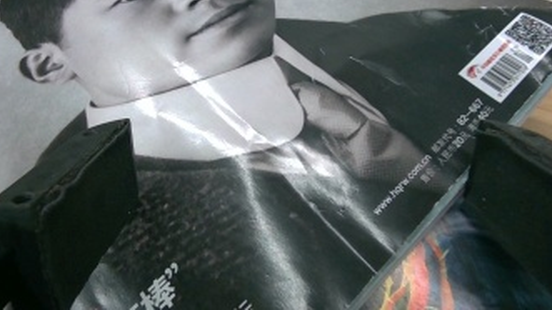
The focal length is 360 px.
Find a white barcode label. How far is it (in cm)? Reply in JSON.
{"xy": [506, 62], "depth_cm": 10.7}
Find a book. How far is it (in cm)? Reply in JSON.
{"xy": [304, 59], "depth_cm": 12.1}
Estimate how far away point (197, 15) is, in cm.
14.0
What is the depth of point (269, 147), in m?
0.101
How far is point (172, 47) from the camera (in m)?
0.130
